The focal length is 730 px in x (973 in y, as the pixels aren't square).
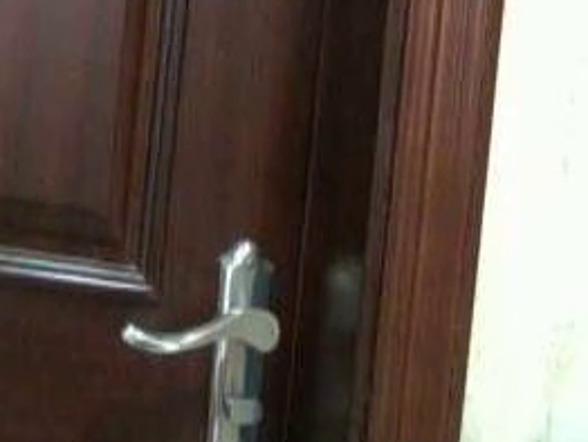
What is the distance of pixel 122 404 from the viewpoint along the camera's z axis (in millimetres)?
501

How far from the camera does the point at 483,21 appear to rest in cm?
51.7

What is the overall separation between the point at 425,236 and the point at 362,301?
5.3 cm

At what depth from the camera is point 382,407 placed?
1.609 ft

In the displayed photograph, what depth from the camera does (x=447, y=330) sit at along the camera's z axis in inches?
19.80

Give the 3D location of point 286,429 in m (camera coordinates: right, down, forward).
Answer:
(-0.007, 0.119, 0.549)

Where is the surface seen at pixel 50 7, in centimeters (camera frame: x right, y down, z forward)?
(-17.1, -11.3, 49.1)

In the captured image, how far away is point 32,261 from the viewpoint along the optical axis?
0.478 meters

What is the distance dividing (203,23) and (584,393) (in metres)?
0.345

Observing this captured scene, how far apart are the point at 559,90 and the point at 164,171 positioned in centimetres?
28.5

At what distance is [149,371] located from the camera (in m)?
0.511

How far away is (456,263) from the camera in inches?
19.94

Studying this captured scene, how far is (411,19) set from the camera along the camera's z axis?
50.9cm

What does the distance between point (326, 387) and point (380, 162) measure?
0.125m

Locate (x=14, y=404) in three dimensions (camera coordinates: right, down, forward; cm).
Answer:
(-19.2, 9.5, 46.9)

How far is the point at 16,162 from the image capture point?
47.9cm

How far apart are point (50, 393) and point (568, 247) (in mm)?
379
